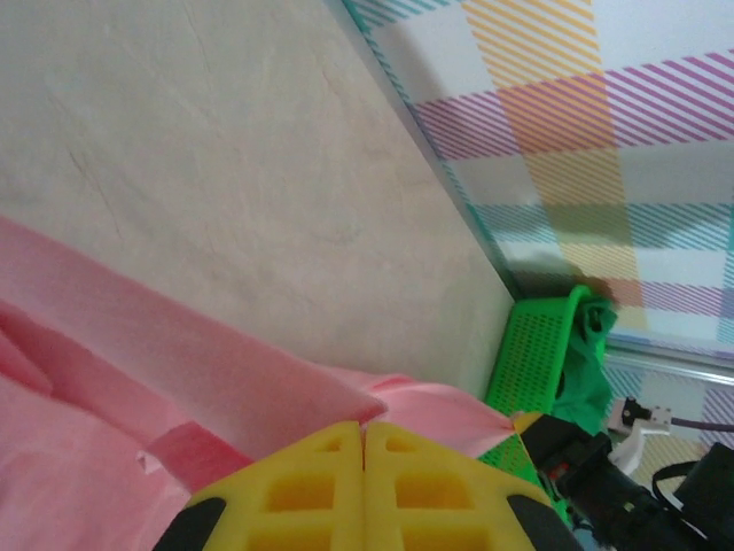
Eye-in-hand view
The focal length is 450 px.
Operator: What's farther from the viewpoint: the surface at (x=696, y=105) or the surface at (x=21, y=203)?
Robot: I'd go with the surface at (x=696, y=105).
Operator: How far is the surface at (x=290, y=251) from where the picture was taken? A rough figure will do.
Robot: About 338 millimeters.
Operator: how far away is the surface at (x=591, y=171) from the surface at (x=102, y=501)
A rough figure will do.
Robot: I'd say 480 millimeters.
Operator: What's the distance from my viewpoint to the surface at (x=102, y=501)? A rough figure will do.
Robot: Depth: 240 millimeters.
